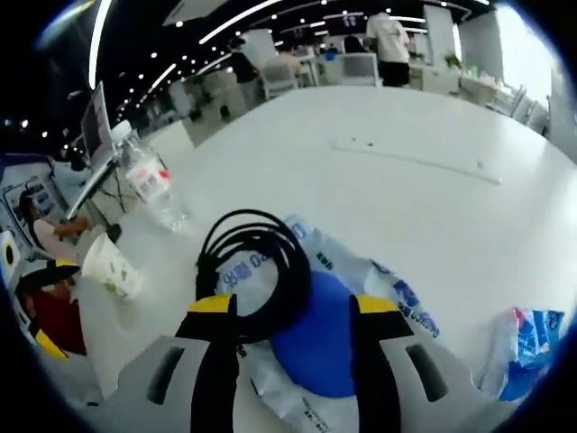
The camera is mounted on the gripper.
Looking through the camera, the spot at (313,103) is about 545 millimeters away.
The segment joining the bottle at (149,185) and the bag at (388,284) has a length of 280 millimeters.
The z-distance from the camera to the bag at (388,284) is 125 millimeters.
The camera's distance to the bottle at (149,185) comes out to 194 millimeters.
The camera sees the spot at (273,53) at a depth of 2149 millimeters.
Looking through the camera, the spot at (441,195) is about 176 millimeters away.
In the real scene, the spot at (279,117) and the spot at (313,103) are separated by 142 millimeters, point to point.
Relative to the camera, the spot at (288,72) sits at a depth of 2167 millimeters.
